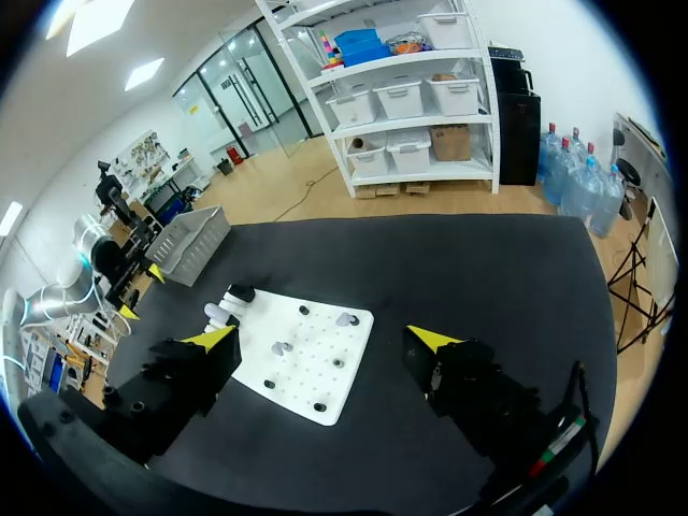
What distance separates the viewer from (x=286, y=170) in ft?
9.263

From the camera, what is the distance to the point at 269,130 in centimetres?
361.2

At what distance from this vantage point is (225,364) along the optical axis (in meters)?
0.080

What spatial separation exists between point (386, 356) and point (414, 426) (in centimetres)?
9.5

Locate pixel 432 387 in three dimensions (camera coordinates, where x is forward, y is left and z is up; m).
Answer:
(0.070, -0.040, -0.053)

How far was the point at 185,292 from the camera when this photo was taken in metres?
0.499

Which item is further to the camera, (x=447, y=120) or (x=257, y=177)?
(x=257, y=177)

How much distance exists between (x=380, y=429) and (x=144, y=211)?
374.4cm

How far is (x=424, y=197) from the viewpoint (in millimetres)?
1534

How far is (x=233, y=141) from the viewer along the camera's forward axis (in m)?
3.933

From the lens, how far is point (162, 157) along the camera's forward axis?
3.261m

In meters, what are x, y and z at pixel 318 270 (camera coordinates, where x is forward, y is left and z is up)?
(0.384, 0.019, -0.033)

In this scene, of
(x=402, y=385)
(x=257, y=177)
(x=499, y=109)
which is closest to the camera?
(x=402, y=385)

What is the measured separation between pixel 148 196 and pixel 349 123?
360.1 cm

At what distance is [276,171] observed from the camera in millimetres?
2953

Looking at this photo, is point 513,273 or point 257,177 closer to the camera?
point 513,273

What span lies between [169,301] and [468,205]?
1.660 metres

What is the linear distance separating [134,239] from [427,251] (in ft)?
8.635

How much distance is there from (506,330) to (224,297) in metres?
0.479

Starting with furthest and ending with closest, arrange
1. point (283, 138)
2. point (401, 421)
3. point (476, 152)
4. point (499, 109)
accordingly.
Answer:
point (283, 138) → point (476, 152) → point (499, 109) → point (401, 421)

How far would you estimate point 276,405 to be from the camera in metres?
0.245

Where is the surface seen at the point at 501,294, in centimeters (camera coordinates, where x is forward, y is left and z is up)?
(23.0, -22.3, -5.6)

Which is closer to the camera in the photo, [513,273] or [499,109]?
[513,273]
